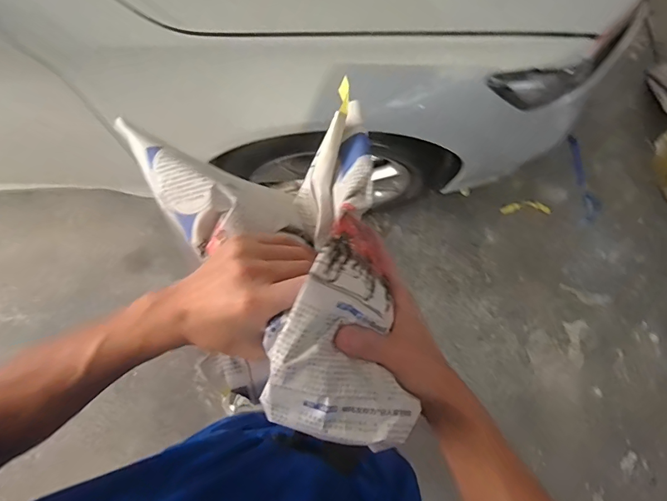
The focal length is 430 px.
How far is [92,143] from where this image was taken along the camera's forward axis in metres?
1.299

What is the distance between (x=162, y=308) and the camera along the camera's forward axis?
329mm

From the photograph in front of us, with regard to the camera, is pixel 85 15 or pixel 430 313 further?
pixel 430 313

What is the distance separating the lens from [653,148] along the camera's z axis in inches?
60.78

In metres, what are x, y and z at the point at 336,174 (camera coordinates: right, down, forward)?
(0.002, -0.062, 0.353)

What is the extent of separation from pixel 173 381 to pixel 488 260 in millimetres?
1141

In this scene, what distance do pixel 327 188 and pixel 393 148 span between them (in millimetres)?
730

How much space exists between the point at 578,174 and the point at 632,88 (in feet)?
1.312

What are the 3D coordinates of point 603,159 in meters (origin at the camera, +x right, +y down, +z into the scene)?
(1.002, -0.338, 1.600)

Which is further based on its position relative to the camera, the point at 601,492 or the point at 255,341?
the point at 601,492

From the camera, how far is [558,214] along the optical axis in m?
1.551

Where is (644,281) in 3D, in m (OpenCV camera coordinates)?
(1.093, 0.109, 1.512)

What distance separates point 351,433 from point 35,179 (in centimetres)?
145.4

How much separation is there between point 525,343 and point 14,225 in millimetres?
1883

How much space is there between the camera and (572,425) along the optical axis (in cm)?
143.0

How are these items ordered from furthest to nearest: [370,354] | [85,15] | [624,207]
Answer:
1. [624,207]
2. [85,15]
3. [370,354]

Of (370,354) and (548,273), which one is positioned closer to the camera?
(370,354)

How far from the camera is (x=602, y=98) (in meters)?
1.626

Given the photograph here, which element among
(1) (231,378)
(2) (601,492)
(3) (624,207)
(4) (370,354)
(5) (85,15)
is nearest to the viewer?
(4) (370,354)

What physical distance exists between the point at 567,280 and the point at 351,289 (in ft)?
4.700

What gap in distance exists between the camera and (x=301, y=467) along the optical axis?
1.516 feet

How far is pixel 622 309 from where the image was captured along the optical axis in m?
1.513

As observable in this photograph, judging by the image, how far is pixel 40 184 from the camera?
1349 mm
